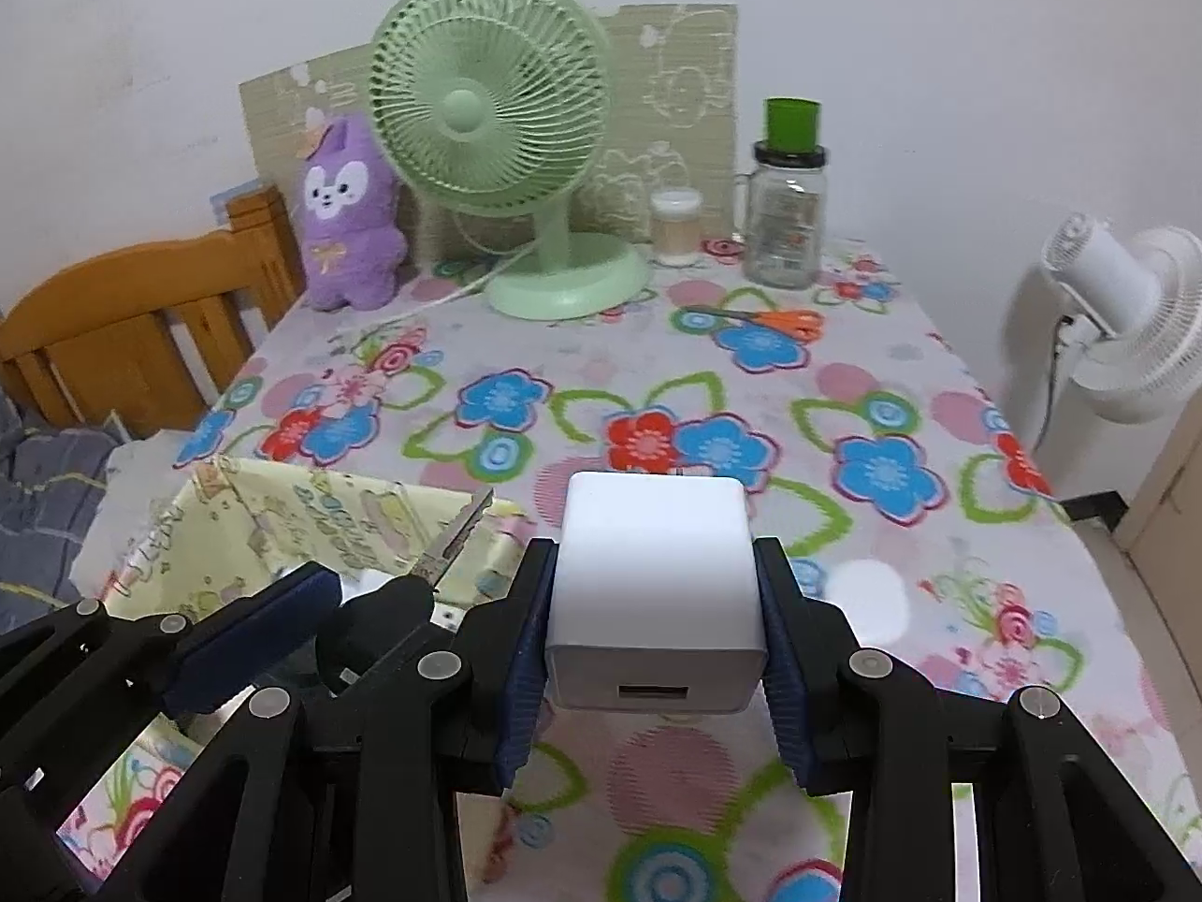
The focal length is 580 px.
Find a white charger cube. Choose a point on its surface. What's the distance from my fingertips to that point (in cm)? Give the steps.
Where the fingertips would meet: at (657, 569), depth ≈ 12.9 cm
White charger cube: at (655, 607), depth ≈ 9.8 cm
Forward = object depth − fingertip depth = 9.8 − 12.9 = -3.1 cm
Right of the fingertips ≈ -0.1 cm
Down from the fingertips ≈ -0.2 cm
Distance = √(forward² + right² + down²) = √((-3.1)² + (-0.1)² + (-0.2)²) = 3.1 cm
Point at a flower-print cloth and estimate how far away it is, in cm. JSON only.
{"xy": [655, 848], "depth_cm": 19.2}
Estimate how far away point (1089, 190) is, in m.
0.62
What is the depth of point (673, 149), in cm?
60.4
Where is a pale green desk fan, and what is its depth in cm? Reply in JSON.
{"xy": [488, 92], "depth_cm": 35.9}
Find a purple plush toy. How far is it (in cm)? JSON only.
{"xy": [354, 240], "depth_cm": 53.4}
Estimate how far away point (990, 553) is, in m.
0.30
